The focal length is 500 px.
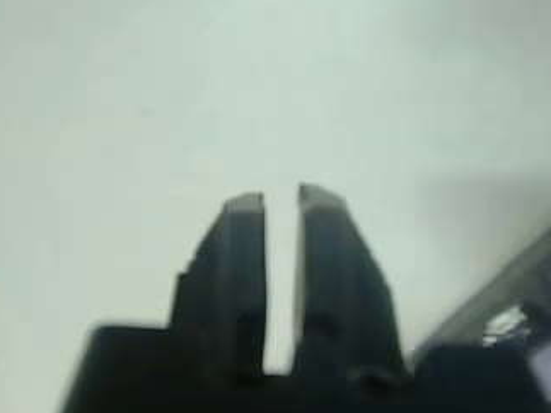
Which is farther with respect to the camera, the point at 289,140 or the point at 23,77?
the point at 23,77

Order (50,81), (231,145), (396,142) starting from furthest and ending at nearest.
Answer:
(50,81), (231,145), (396,142)

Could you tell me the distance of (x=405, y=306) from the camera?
0.17m

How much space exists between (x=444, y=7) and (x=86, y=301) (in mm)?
235

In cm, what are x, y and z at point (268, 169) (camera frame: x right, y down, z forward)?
(-0.3, -1.4, 18.9)

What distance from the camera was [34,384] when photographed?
349 mm

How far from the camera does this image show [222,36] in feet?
0.60

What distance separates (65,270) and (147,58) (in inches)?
5.53

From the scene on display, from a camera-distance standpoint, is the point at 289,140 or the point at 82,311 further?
the point at 82,311

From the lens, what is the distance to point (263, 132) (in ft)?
0.61

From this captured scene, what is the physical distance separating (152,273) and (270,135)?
10.1 cm

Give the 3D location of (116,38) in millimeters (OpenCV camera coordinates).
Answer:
(-65, -68, 210)

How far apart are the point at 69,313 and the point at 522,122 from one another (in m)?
0.26

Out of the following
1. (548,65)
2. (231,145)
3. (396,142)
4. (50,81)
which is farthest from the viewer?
(50,81)

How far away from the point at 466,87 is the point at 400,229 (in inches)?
1.89

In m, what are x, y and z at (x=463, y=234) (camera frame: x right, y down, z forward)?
(0.058, 0.009, 0.156)

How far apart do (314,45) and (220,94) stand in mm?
43

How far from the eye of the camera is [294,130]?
0.18 meters

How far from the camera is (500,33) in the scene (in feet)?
0.45

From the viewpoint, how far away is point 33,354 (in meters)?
0.33

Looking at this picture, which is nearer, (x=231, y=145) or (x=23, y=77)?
(x=231, y=145)

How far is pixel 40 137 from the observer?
258 millimetres

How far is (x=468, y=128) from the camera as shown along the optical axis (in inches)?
5.77
